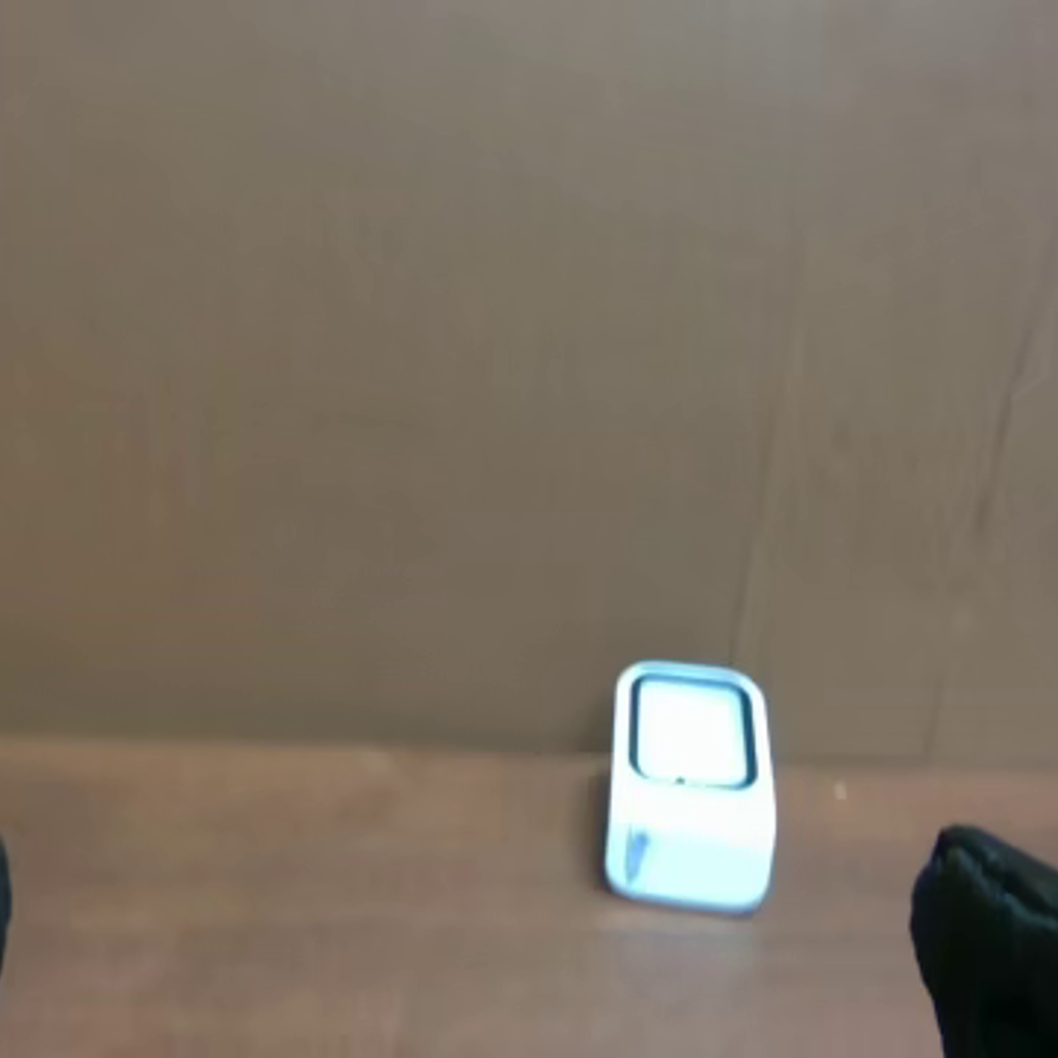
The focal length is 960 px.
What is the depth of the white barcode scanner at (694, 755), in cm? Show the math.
Real span ≈ 14.0 cm
Endpoints: (687, 907), (699, 667)
Span in pixels = √((699 − 687)² + (907 − 667)²) = 240 px
Depth = focal length × real span ÷ span in pixels = 960 × 14.0 ÷ 240 = 56.0 cm
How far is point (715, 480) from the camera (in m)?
0.597
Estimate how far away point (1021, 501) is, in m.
0.594
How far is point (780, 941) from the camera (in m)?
0.508
